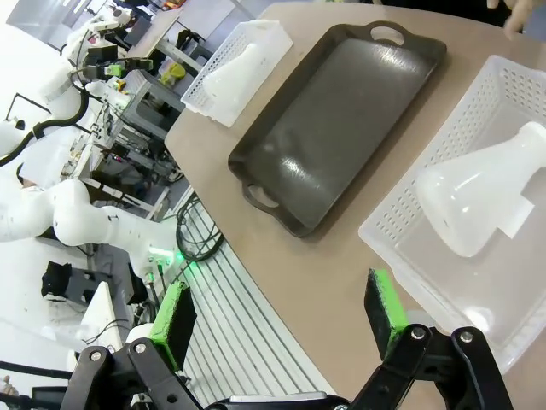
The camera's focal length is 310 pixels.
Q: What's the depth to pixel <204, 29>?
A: approx. 395.5 cm
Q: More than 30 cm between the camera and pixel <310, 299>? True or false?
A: true
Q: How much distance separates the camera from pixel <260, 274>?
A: approx. 49.9 cm
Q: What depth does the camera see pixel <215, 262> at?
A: approx. 78.3 cm
